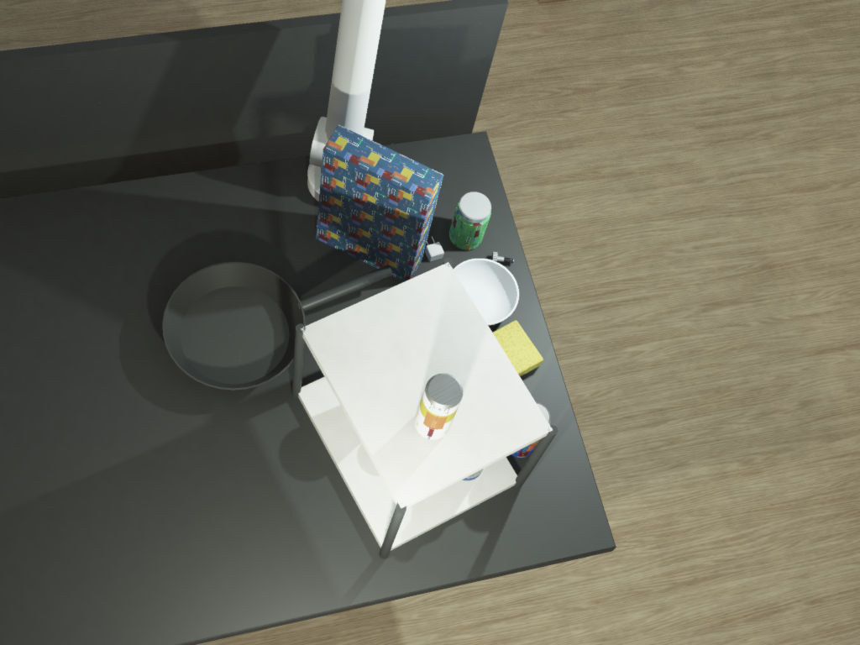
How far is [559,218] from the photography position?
319.1 cm

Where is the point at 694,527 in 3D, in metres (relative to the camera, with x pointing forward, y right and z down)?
(2.865, 0.646, 0.499)

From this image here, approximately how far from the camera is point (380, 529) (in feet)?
6.250

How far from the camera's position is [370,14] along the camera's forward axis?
1806mm

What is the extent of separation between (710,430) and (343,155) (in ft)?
4.921

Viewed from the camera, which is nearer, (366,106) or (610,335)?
(366,106)

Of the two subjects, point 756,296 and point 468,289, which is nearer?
point 468,289

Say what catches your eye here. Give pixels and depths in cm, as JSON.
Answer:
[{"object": "can", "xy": [438, 406], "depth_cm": 159.9}, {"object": "sponge", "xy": [518, 348], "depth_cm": 205.5}]

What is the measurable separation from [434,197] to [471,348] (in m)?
0.275

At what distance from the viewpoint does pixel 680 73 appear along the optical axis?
345.8cm

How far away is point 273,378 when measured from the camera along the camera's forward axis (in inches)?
77.23

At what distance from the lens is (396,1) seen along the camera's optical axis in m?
3.437

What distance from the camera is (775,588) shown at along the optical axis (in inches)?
111.22

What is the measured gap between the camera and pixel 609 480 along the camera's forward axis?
9.473 ft

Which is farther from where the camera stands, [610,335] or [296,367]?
[610,335]

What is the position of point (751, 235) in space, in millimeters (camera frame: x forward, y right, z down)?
(3247, 888, -240)

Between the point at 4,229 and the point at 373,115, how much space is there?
2.337 feet

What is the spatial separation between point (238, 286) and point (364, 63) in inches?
18.15
